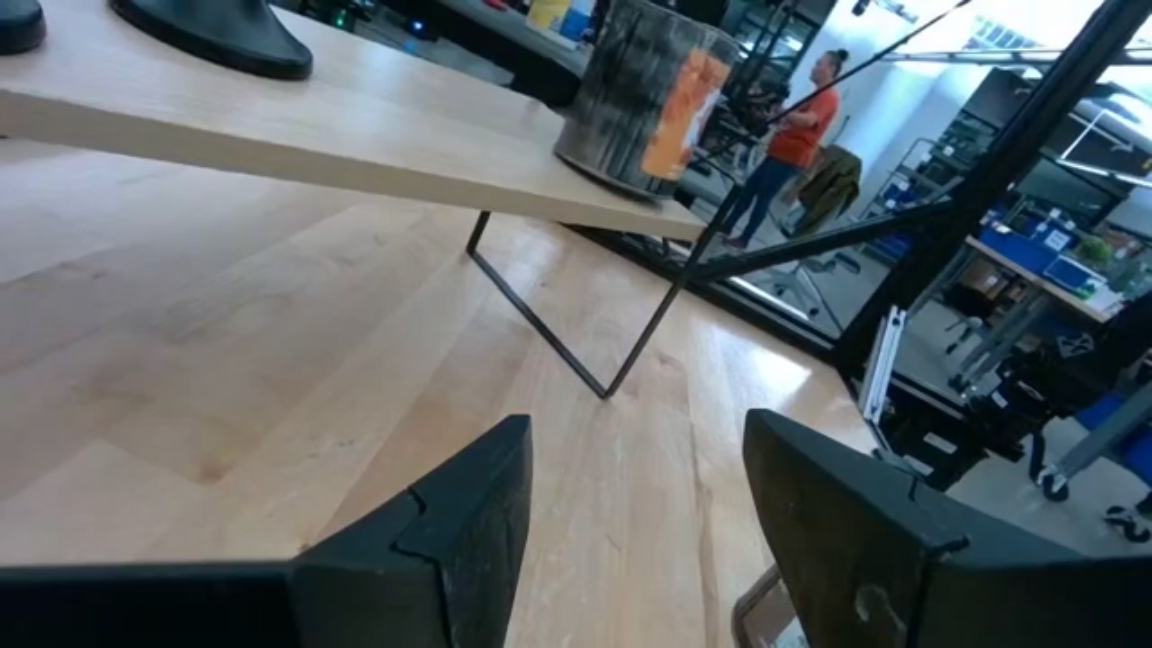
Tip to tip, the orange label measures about 60 millimeters.
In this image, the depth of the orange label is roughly 276 millimeters.
